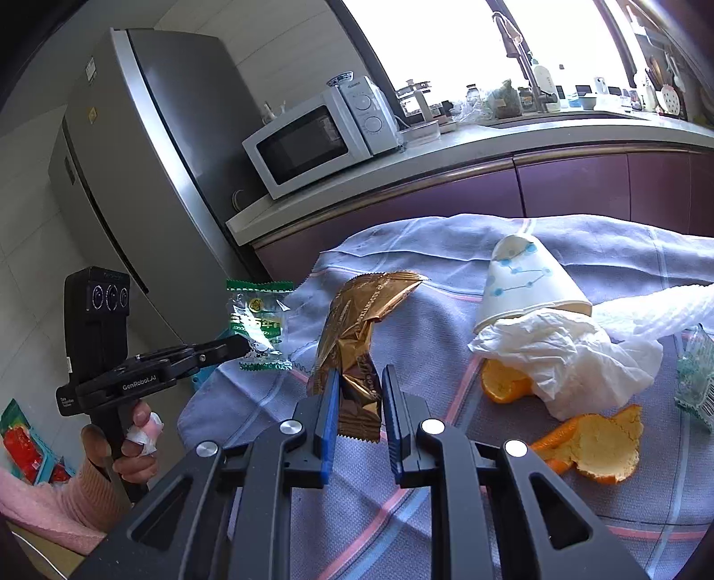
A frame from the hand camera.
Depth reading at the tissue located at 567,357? roughly 11.2cm
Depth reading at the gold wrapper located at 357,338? roughly 12.3cm
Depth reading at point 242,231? roughly 71.0cm
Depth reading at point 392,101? roughly 84.0cm
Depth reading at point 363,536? roughly 11.8cm
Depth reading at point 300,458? roughly 6.9cm
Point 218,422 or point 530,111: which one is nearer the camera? point 218,422
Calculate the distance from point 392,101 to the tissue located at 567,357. roughly 110.9cm
